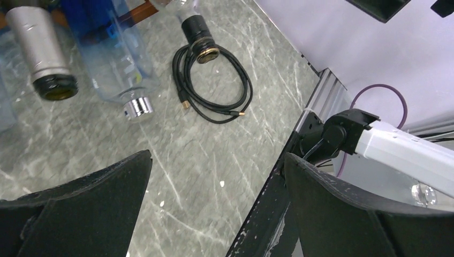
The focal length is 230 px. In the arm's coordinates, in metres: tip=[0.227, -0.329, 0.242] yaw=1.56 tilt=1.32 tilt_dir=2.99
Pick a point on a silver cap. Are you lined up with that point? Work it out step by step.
Silver cap: pixel (137, 107)
Going straight down, the gripper lands at: (143, 193)
Offset right in the image ≈ -0.037 m
Offset up in the image ≈ 0.088 m
Image right, in the arm's axes = (cos(yaw), sin(yaw)) = (cos(1.56), sin(1.56)) = (0.011, 1.000)
Image up, in the arm's axes = (-sin(yaw), cos(yaw)) = (-1.000, 0.011)
Move = offset right × image right + offset up × image up = -0.037 × (0.011, 1.000) + 0.088 × (-1.000, 0.011) = (-0.088, -0.036) m
New position = tip + move = (0.227, -0.329) + (-0.088, -0.036) = (0.139, -0.365) m
Length of the move = √((-0.088)² + (-0.036)²) = 0.095 m
Lined up (within 0.02 m)? 0.095 ≥ 0.02, so no
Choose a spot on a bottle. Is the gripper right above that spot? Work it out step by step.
Bottle: pixel (117, 61)
Going straight down, the gripper lands at: (143, 193)
Offset right in the image ≈ -0.069 m
Offset up in the image ≈ 0.134 m
Image right, in the arm's axes = (cos(yaw), sin(yaw)) = (cos(1.56), sin(1.56)) = (0.011, 1.000)
Image up, in the arm's axes = (-sin(yaw), cos(yaw)) = (-1.000, 0.011)
Move = offset right × image right + offset up × image up = -0.069 × (0.011, 1.000) + 0.134 × (-1.000, 0.011) = (-0.135, -0.068) m
New position = tip + move = (0.227, -0.329) + (-0.135, -0.068) = (0.092, -0.397) m
Length of the move = √((-0.135)² + (-0.068)²) = 0.151 m
Lined up (within 0.02 m)? 0.151 ≥ 0.02, so no
